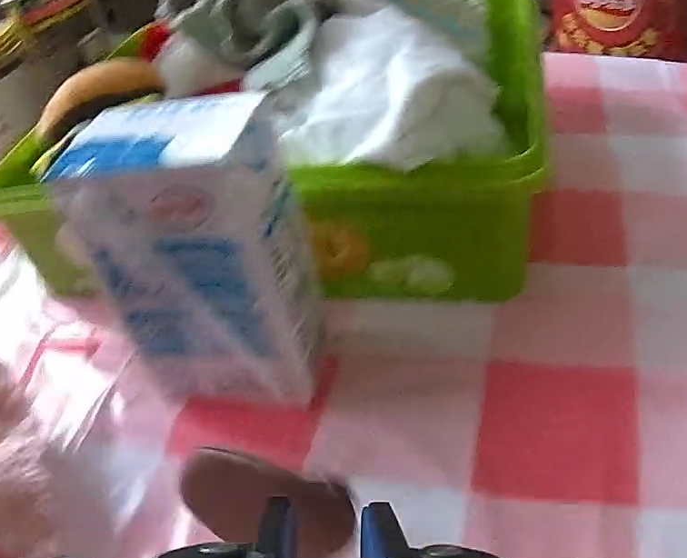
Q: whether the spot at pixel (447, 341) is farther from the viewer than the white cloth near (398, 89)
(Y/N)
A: Y
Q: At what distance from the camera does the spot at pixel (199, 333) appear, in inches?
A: 8.8 inches
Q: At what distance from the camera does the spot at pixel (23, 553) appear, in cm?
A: 19.9 centimetres
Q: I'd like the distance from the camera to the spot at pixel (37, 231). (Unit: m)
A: 0.285 metres
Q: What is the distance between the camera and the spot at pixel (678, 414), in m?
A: 0.207 metres
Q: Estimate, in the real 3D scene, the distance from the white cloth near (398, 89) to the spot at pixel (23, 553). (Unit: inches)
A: 7.9 inches
